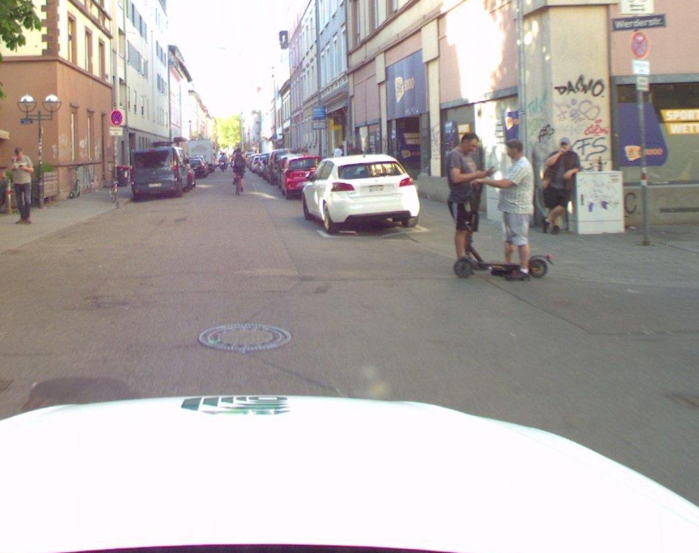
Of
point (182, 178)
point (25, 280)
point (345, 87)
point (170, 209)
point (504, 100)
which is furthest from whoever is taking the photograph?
point (345, 87)

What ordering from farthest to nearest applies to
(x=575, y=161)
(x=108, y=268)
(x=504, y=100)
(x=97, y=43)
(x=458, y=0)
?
(x=97, y=43), (x=458, y=0), (x=504, y=100), (x=575, y=161), (x=108, y=268)

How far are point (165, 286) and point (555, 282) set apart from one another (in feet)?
14.7

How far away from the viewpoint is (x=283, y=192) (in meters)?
25.2

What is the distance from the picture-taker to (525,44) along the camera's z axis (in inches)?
498

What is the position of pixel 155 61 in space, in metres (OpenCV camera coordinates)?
(-15.92, -17.10, 49.26)

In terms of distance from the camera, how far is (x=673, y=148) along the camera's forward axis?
1262cm

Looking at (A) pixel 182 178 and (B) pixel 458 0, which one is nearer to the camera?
(B) pixel 458 0

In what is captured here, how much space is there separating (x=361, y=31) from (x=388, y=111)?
221 inches

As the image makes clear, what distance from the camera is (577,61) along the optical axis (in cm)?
1192

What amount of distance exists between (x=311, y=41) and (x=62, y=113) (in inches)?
981

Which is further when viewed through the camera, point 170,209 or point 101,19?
point 101,19

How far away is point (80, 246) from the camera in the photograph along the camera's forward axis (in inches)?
413

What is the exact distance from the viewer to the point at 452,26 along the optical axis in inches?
631

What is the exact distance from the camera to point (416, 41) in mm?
18980

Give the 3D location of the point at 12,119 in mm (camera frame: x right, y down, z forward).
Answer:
(-11970, -5285, 20734)

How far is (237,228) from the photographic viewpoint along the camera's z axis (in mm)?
12955

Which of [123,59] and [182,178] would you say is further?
[123,59]

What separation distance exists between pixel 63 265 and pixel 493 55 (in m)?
9.91

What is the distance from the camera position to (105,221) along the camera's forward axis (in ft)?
47.3

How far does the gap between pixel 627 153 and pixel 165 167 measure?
16.0 meters

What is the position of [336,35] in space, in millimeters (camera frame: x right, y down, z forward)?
(-726, -12148, 32354)

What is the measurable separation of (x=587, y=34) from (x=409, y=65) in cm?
857
